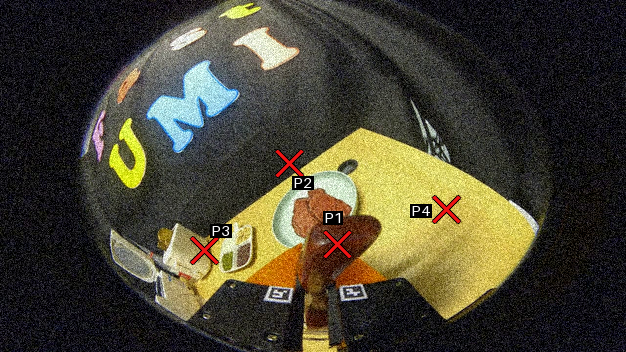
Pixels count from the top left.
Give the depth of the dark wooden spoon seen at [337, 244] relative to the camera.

0.053 metres or so.

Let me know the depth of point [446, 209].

0.165 metres from the camera.

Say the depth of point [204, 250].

Point [204, 250] sits about 0.398 metres away.

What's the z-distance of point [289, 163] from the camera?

About 0.570 metres from the camera.

